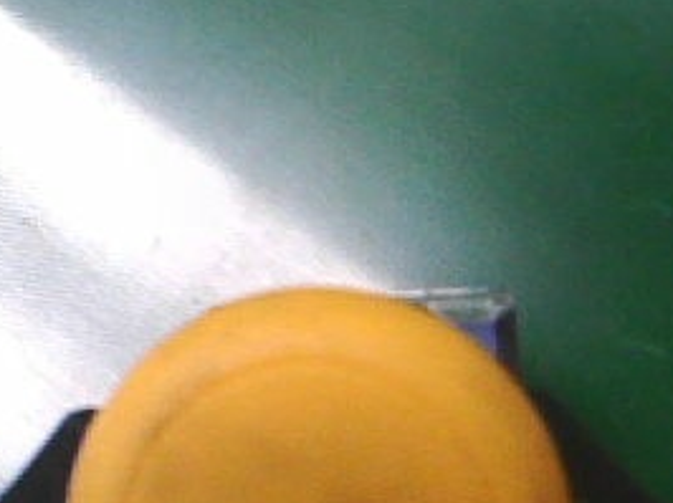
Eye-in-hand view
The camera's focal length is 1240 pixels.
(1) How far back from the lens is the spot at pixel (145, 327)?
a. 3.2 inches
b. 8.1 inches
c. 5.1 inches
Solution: b
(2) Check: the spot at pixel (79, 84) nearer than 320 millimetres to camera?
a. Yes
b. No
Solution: a
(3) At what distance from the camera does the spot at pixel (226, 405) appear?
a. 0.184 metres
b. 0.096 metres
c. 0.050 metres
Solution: b
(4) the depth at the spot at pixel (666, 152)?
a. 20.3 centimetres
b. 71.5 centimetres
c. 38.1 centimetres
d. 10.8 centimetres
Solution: a
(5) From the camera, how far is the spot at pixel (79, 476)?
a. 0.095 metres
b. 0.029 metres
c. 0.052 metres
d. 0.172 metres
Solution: a
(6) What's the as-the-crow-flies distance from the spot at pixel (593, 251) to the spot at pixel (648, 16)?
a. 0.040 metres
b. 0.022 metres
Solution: a
